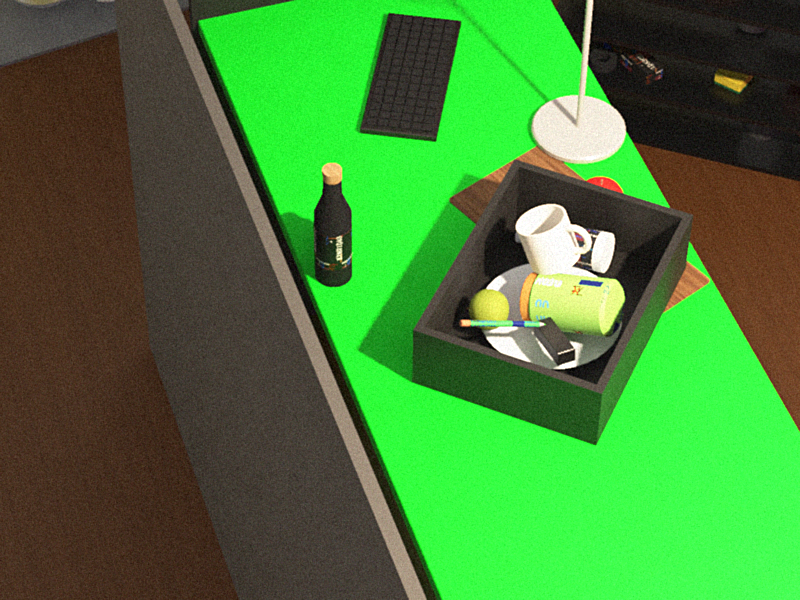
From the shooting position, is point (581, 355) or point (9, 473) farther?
point (9, 473)

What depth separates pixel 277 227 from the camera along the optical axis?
4.651 meters

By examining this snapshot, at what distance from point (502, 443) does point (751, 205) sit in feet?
5.535

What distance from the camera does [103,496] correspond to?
4.550 meters

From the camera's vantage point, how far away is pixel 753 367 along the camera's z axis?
12.058ft

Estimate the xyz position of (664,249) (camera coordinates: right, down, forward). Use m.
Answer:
(0.418, -0.080, 3.785)

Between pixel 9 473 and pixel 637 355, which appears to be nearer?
pixel 637 355

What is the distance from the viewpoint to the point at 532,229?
12.134 ft

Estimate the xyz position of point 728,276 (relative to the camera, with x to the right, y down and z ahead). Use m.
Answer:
(0.680, -0.049, 4.952)

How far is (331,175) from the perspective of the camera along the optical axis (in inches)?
142.56

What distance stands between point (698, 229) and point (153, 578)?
4.640 ft

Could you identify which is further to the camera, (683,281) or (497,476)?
(683,281)

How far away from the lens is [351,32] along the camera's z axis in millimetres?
4191

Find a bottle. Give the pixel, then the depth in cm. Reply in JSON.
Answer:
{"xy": [332, 231], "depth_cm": 368.6}

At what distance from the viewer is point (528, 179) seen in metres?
3.804

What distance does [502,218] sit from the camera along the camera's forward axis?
379.6 cm

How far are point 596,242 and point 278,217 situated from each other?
53.4cm

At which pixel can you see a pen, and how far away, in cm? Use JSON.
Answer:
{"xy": [500, 323], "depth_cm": 358.7}

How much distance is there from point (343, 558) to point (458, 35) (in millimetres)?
1240
